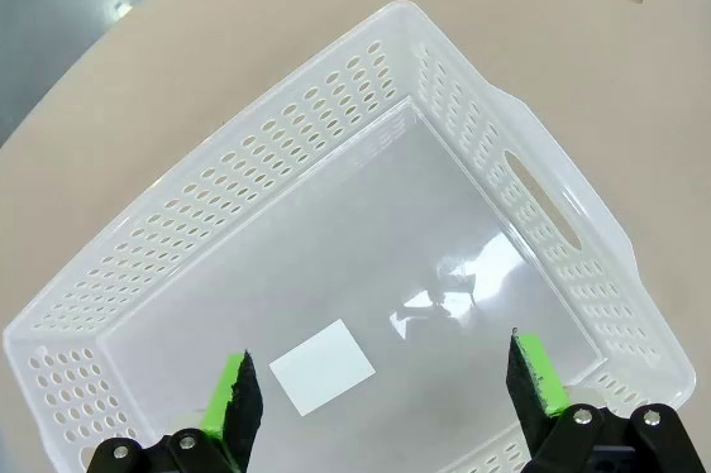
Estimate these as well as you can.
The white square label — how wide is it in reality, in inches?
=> 1.4
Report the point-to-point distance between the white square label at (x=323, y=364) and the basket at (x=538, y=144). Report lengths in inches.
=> 6.3
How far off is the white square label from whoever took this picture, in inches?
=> 9.5
